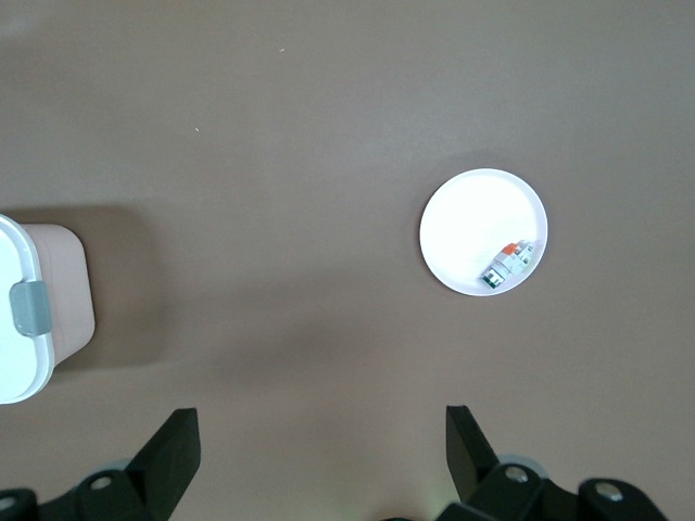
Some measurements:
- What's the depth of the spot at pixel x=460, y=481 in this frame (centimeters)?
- 12.6cm
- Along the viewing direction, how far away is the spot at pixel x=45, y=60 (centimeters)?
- 59.9cm
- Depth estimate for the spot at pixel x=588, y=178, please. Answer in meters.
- 0.608m
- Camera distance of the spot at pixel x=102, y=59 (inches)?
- 23.5in
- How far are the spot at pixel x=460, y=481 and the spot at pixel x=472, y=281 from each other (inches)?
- 20.7in
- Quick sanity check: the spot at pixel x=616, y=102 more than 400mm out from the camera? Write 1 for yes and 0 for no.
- 1
